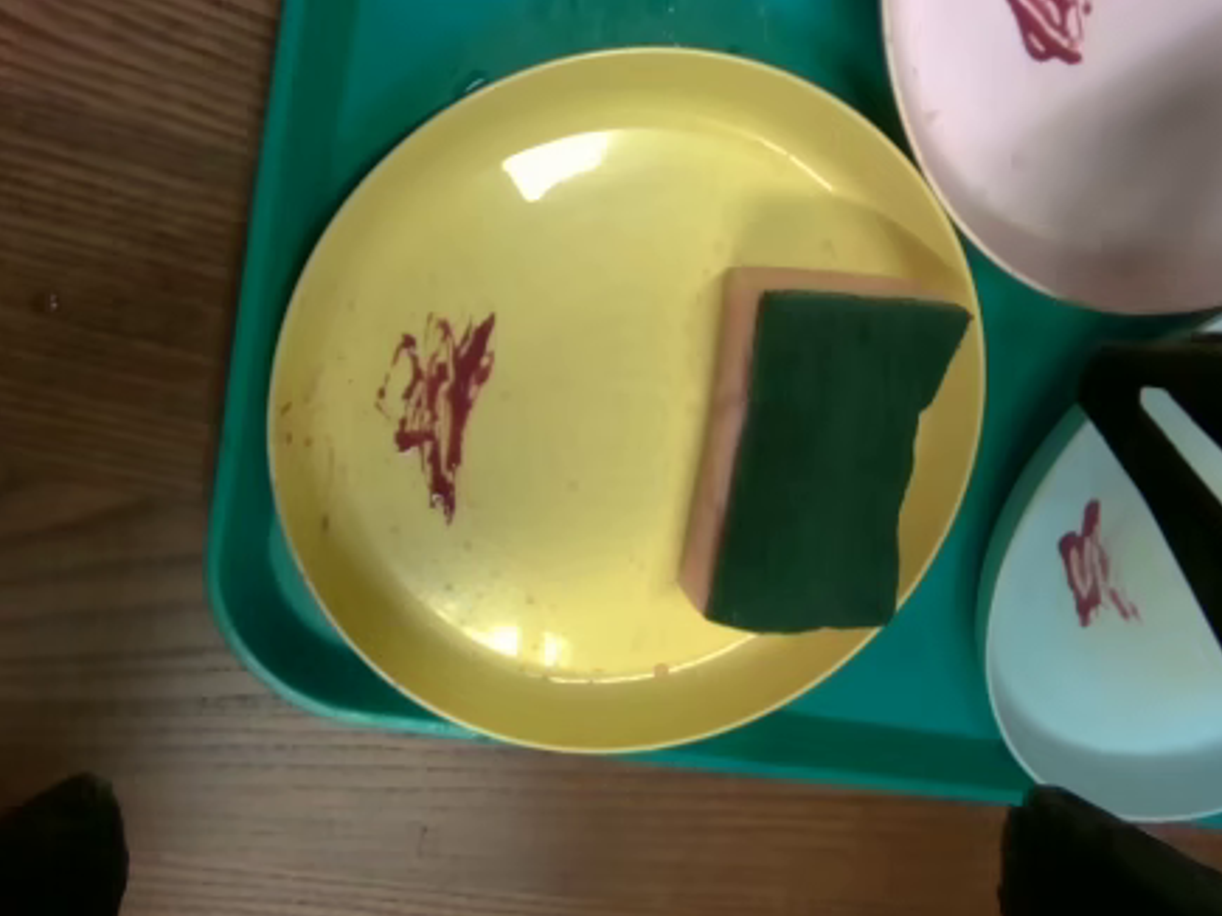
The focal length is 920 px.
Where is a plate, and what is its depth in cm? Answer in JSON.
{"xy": [526, 251], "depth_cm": 23.0}
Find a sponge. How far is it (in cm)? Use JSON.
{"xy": [838, 344], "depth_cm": 21.9}
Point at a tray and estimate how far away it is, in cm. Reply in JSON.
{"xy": [383, 57], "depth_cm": 21.1}
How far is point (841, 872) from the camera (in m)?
0.329
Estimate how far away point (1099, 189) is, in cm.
24.6
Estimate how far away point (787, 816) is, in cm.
31.5
